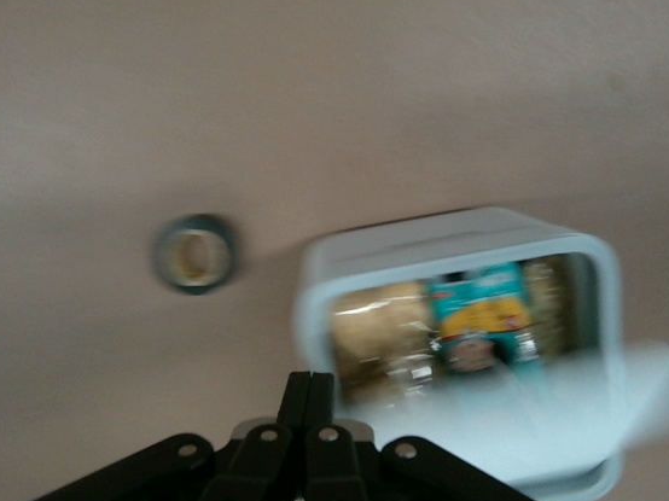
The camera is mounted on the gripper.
the point at (172, 222) distance to camera: 31.1 cm
the point at (461, 94) distance to camera: 30.0 cm
the point at (301, 258) distance to camera: 32.2 cm
the point at (249, 106) distance to camera: 29.6 cm
the point at (409, 147) distance to camera: 30.7 cm
the point at (73, 118) distance to camera: 29.2 cm
camera-to-point at (588, 162) distance: 31.5 cm
